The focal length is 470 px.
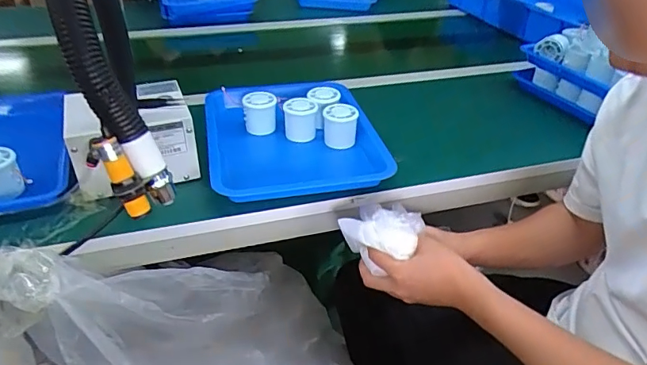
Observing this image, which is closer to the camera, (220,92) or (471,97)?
(220,92)

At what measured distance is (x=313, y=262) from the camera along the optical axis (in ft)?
4.273

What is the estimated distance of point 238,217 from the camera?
2.048 feet

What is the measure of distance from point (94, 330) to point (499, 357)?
60.4cm

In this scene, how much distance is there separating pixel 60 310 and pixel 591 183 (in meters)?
0.708

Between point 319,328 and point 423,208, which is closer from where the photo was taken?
point 423,208

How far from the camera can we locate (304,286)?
0.944 m

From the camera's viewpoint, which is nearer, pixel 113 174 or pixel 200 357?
pixel 113 174

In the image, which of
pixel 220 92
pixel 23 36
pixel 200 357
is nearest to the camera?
pixel 200 357

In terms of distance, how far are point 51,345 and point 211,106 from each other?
45.4cm

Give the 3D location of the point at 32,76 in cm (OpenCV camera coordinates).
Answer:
(-64.1, -23.4, 103.7)

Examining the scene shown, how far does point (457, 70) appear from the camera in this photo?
102.6cm

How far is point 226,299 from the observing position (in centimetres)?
65.2

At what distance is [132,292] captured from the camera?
0.601 metres

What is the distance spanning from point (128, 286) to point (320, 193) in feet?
0.905

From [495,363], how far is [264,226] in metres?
0.444

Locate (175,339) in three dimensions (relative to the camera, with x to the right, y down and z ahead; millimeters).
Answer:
(-220, 233, 701)

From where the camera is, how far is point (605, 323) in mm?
565

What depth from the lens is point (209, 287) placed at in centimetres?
62.7

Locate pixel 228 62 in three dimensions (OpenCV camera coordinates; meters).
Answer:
(-0.221, -0.280, 1.096)

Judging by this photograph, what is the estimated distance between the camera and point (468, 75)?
3.310 ft

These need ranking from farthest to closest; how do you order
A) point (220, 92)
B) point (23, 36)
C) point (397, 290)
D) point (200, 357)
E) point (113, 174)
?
point (23, 36)
point (220, 92)
point (200, 357)
point (397, 290)
point (113, 174)

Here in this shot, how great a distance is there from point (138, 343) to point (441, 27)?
118.6 cm
